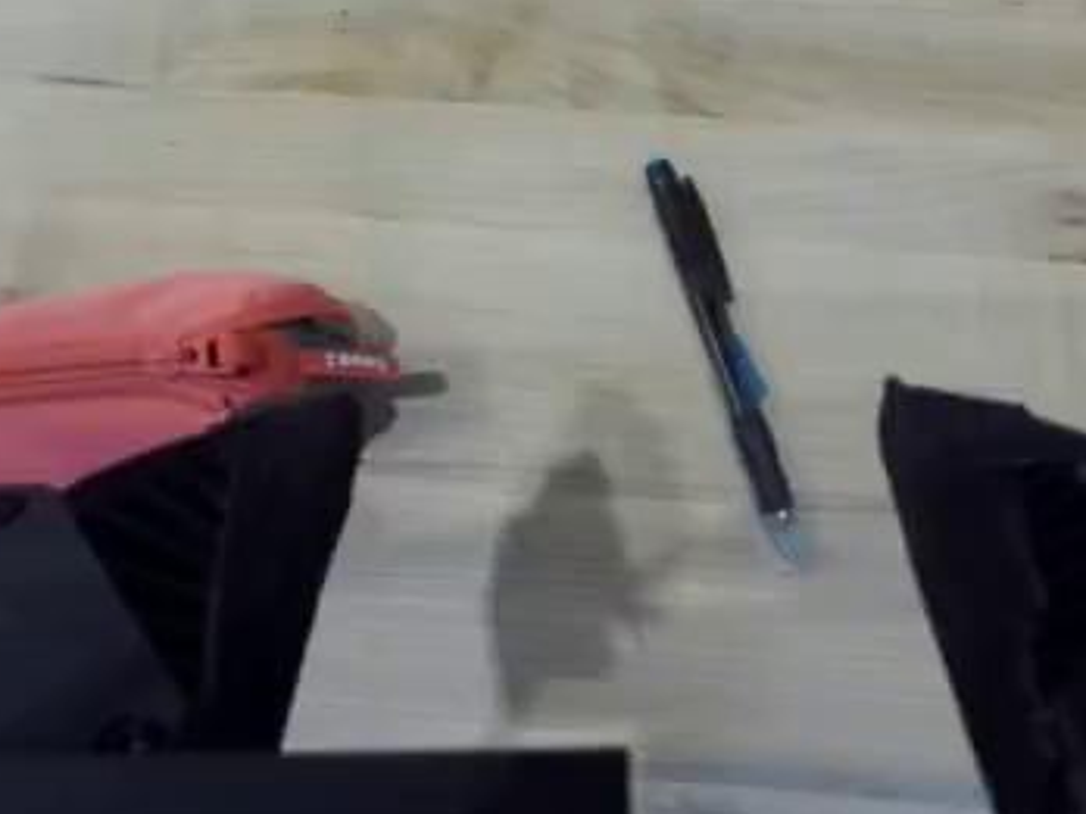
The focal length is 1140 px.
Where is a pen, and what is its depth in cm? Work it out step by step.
Position in the image: (678, 204)
Endpoints: (663, 160), (801, 558)
Apparent size = √((801 − 663)² + (558 − 160)²) = 421 px
Physical size ≈ 14.3 cm
Distance from the camera = focal length × physical size ÷ apparent size = 1140 × 14.3 ÷ 421 = 38.7 cm
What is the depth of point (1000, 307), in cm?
39.0
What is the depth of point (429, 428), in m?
0.390
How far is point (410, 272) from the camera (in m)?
0.402
